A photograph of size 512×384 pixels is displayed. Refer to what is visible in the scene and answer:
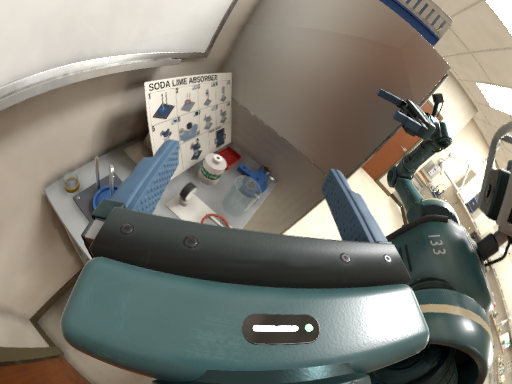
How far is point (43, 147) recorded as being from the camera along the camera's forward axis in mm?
311

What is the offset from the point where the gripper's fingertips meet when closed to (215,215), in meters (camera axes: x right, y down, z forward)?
(-0.118, 0.088, 0.462)

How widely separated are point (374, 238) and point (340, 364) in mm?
76

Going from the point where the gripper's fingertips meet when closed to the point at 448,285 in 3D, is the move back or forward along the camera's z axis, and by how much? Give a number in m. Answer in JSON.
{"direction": "forward", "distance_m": 0.025}

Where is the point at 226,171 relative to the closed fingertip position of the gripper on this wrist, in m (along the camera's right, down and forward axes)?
(-0.109, -0.057, 0.630)

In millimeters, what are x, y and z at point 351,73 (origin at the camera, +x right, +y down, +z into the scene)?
(325, -403, 594)

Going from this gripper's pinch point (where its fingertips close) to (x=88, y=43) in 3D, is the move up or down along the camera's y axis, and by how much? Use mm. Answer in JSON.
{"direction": "up", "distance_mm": 271}

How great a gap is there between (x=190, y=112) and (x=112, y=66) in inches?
12.37

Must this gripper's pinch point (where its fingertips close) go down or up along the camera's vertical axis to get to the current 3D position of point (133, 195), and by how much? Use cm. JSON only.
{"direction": "down", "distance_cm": 2.1}

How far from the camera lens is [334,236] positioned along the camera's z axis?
2.27 metres

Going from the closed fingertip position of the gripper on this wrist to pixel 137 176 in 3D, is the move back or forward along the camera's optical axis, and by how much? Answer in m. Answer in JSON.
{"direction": "back", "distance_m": 0.055}

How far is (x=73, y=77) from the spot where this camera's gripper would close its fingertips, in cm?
39.3

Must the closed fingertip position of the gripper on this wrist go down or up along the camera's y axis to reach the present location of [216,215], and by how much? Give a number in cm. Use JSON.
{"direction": "down", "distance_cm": 8.8}

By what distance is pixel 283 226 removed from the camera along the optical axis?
1059 mm

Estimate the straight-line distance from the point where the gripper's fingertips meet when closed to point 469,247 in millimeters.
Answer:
341

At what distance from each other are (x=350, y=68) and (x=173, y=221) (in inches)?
29.90

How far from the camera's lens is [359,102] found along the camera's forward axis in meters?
0.63

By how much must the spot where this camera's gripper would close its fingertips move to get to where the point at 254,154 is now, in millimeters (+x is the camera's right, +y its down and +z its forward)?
(-6, -146, 772)

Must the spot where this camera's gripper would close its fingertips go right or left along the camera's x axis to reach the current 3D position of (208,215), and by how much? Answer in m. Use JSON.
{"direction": "left", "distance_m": 0.136}
